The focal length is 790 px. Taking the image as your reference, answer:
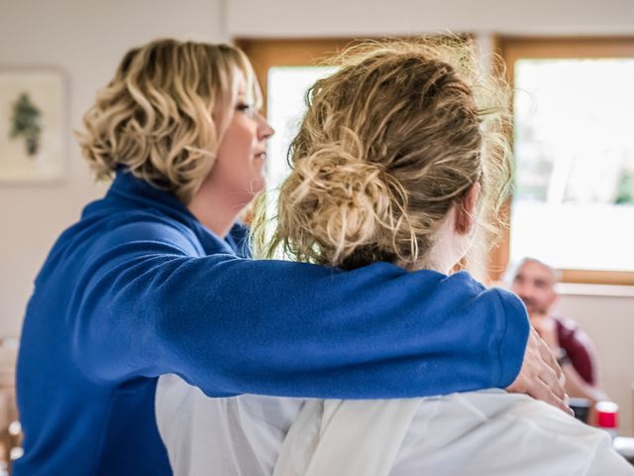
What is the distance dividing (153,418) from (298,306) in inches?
16.8

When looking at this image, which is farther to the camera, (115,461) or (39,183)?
(39,183)

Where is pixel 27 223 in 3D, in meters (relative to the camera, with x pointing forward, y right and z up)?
(4.57, -1.67, 0.08)

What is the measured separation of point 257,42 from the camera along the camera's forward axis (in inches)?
169

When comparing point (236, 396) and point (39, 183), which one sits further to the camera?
point (39, 183)

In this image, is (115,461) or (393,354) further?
(115,461)

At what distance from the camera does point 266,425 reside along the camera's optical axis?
2.88 feet

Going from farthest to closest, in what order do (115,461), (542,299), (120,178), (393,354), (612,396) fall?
(612,396)
(542,299)
(120,178)
(115,461)
(393,354)

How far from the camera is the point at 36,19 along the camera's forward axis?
176 inches

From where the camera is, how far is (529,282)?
3389 millimetres

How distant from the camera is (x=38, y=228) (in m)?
4.55

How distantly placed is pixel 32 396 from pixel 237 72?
0.65 m

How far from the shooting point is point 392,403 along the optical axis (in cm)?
76

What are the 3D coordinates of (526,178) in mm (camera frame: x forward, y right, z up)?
(4352, 1148, 323)

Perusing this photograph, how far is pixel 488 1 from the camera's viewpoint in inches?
156

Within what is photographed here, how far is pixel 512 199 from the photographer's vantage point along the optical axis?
427cm

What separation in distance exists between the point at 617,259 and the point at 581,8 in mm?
1317

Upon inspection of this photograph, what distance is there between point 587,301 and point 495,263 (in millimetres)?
508

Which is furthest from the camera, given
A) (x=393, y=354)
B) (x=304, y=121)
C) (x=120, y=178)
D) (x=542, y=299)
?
(x=542, y=299)

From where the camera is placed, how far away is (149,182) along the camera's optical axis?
133 cm

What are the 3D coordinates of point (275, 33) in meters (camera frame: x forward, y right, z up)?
(4.13, -0.21, 1.06)

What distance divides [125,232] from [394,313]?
1.33 feet

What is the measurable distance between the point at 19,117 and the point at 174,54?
349 cm
